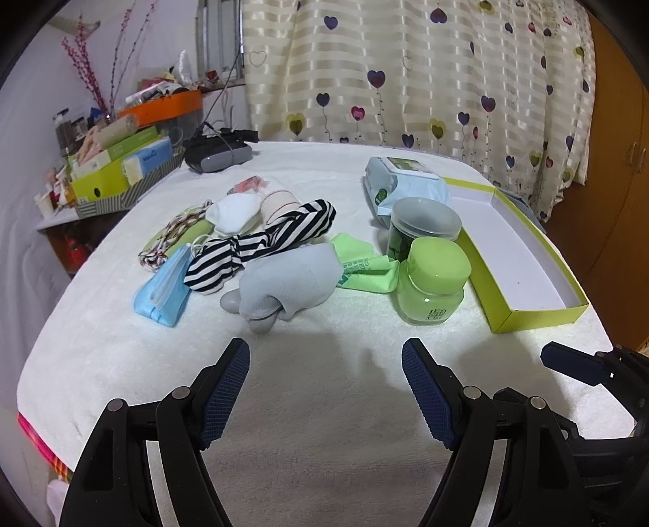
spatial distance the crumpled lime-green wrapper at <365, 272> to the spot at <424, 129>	28.9 in
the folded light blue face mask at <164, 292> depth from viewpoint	7.1 in
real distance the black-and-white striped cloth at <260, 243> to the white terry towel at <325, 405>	5.2 in
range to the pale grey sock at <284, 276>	7.0 in
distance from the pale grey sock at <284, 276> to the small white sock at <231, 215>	5.0 in
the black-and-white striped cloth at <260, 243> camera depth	7.7 in
